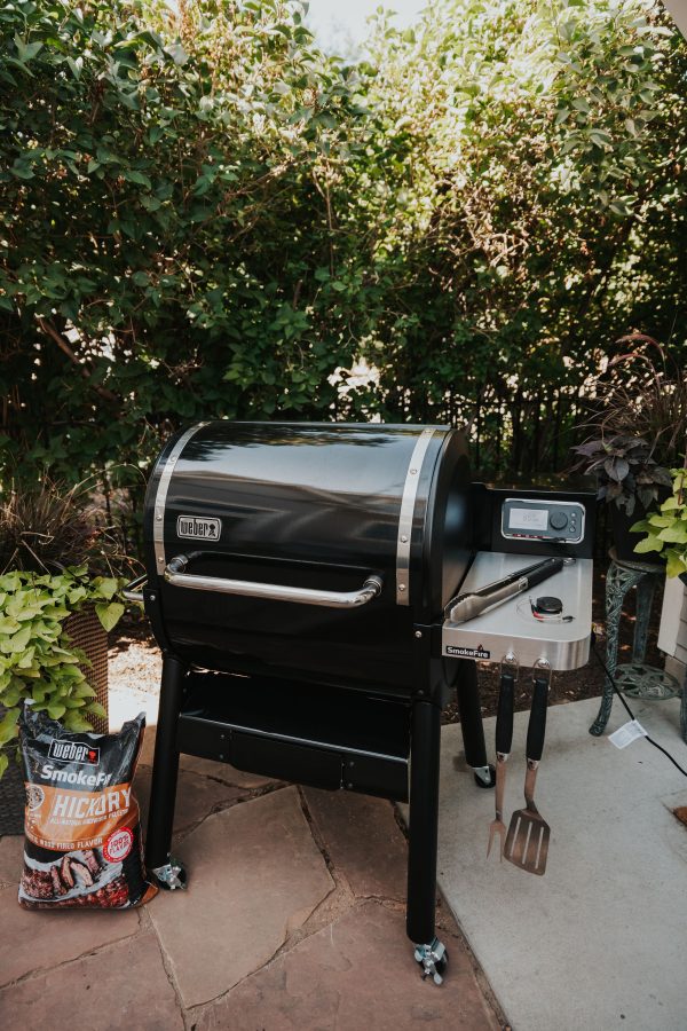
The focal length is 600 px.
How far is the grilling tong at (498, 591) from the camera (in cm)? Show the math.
Endpoints: (444, 619), (564, 559)
Physical size ≈ 33.9 cm
Size in pixels = √((564 - 444)² + (619 - 559)²) = 134 px
Depth = focal length × physical size / size in pixels = 600 × 33.9 / 134 = 151.8 cm
